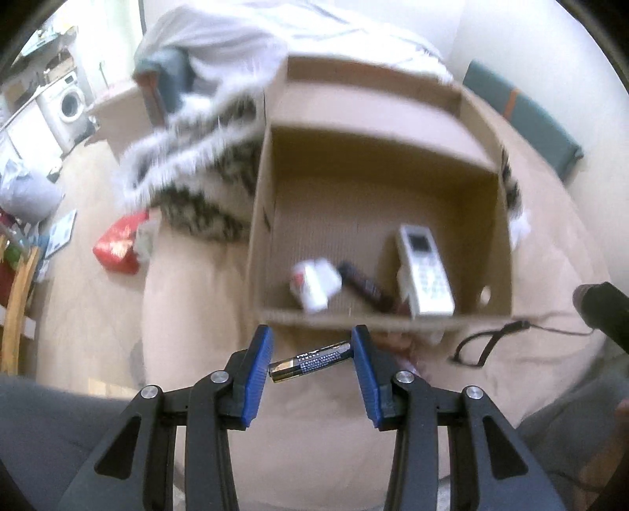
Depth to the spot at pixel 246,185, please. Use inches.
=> Close to 11.0 in.
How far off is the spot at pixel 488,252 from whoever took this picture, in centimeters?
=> Looks like 25.5 cm.
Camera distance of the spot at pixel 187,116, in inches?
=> The depth is 11.6 in.
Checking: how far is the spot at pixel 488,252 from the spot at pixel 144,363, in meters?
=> roughly 0.463 m
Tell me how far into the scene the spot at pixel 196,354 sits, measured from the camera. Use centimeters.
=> About 24.7 cm.
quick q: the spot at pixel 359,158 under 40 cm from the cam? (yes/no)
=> Yes
